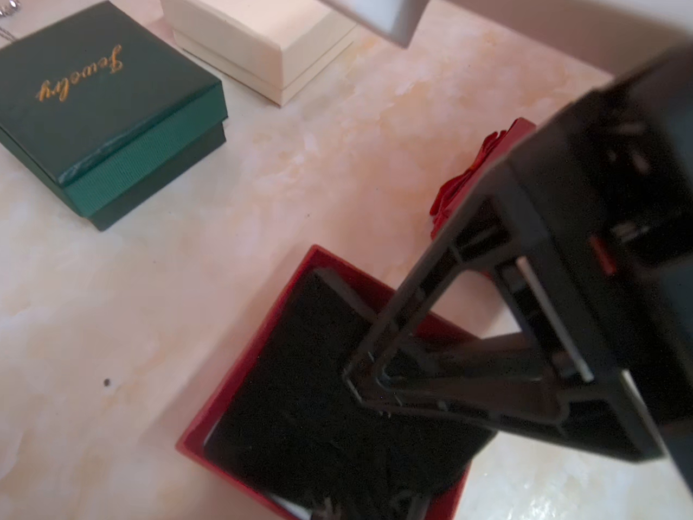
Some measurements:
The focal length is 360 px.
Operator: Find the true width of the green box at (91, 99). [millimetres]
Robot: 83 mm
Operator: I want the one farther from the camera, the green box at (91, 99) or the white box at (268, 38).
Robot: the white box
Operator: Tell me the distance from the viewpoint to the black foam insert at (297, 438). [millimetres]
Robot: 121 mm
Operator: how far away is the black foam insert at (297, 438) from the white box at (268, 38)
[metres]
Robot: 0.185 m
